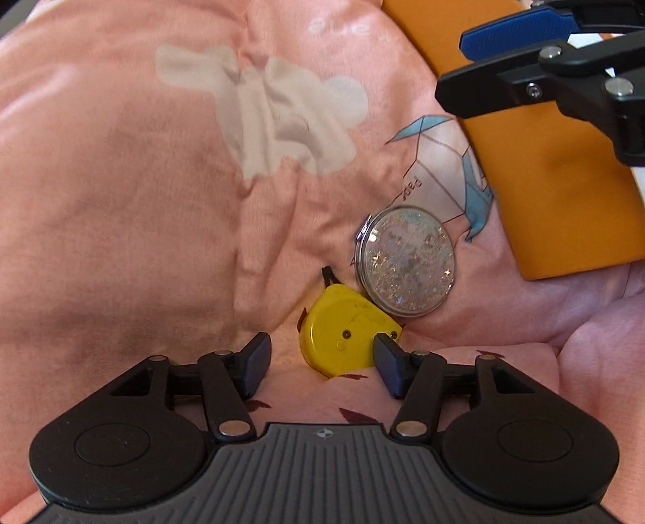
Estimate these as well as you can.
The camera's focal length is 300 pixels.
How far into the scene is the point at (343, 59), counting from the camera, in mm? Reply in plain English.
About 182mm.

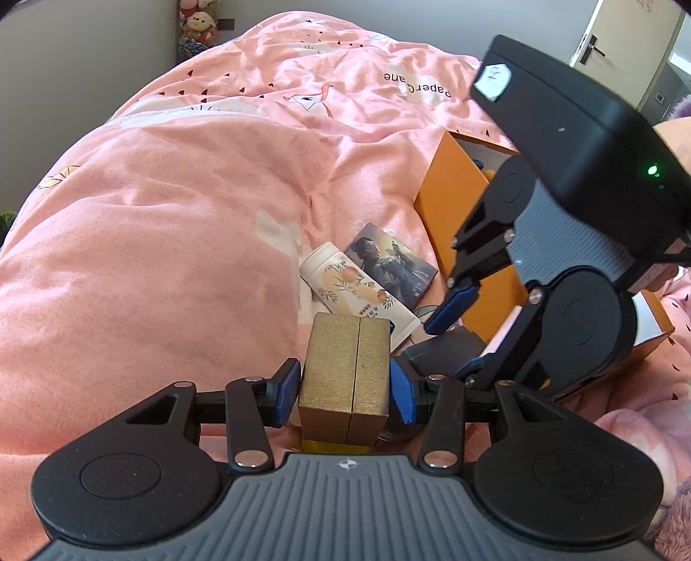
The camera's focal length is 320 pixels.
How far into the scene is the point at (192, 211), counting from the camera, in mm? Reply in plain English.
About 202mm.

